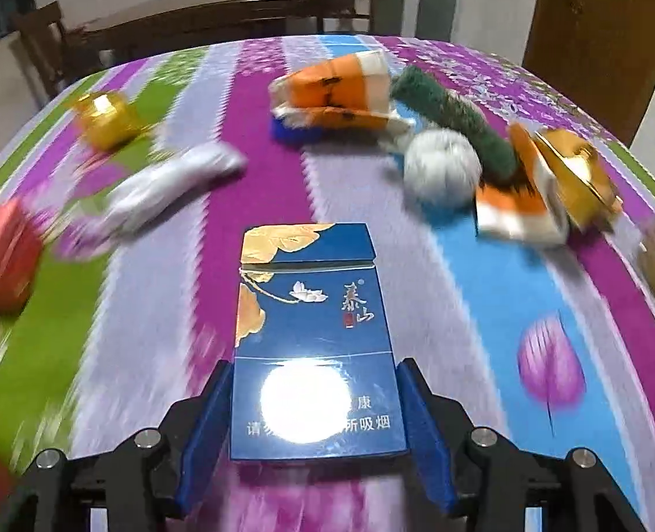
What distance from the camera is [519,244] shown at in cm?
17.6

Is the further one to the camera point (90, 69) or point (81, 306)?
point (90, 69)

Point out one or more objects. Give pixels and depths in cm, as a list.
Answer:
- blue cigarette pack (308, 341): 11.7 cm
- striped tablecloth (575, 319): 14.4 cm
- white wad (175, 185): 18.0 cm
- white crumpled ball (441, 168): 17.2 cm

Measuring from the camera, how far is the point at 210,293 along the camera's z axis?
0.149 metres

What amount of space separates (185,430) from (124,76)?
501mm

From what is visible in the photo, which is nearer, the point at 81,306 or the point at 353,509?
the point at 353,509

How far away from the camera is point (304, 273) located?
135mm

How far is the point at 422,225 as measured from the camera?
7.15 inches

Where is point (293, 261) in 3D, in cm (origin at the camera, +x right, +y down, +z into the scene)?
(-1.3, -0.2, 13.9)

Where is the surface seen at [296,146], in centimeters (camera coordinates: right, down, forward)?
(-2.0, -8.1, 23.1)

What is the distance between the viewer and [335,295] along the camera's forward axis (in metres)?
0.129

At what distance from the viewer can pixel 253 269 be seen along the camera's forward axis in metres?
0.136

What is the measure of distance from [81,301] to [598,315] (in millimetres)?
261

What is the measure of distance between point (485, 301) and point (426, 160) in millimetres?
77

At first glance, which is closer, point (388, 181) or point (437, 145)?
point (437, 145)

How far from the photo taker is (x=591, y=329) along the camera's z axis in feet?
0.459

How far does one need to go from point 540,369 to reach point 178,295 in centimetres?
16.0

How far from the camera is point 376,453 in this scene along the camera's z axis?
3.68 inches
